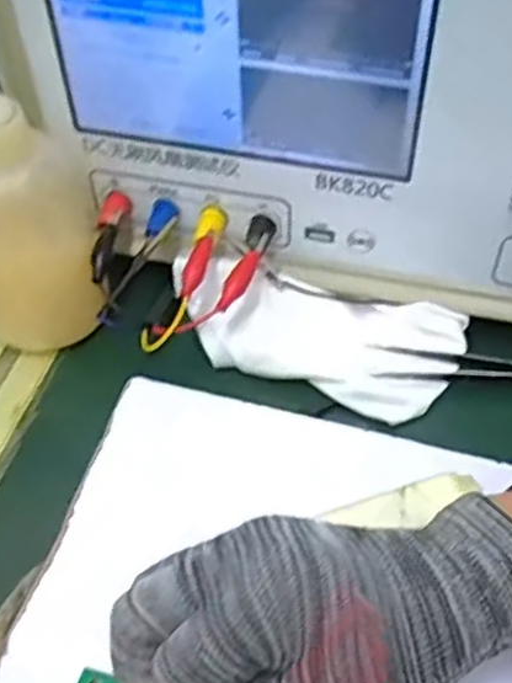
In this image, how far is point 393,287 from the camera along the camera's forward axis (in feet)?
1.33

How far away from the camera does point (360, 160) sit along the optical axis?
0.36m

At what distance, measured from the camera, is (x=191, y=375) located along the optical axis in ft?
1.23

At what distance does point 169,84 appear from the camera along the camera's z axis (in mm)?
363

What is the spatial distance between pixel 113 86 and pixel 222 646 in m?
0.25

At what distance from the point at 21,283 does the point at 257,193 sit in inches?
4.69

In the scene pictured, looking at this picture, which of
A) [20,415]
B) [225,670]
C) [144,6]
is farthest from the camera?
[20,415]

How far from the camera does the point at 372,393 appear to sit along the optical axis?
37.4 cm

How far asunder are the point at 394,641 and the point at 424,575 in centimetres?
2.4

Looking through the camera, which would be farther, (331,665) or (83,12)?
(83,12)

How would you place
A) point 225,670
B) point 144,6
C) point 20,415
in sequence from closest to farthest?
point 225,670
point 144,6
point 20,415

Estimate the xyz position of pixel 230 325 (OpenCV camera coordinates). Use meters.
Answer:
(-0.012, -0.007, 0.392)

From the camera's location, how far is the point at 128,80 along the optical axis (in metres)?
0.37

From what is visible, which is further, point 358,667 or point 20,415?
point 20,415

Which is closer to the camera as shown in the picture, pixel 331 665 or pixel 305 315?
pixel 331 665

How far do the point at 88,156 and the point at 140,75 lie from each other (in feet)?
0.18

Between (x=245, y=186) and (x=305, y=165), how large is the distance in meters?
0.03

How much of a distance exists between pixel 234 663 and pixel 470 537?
0.09 m

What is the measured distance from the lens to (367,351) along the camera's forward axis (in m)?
0.39

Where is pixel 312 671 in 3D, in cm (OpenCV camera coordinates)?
(1.7, 9.8, 22.8)

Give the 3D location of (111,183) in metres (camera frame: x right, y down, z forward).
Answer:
(-0.072, -0.077, 0.410)

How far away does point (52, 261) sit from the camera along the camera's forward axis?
14.71 inches

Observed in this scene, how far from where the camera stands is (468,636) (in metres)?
0.24
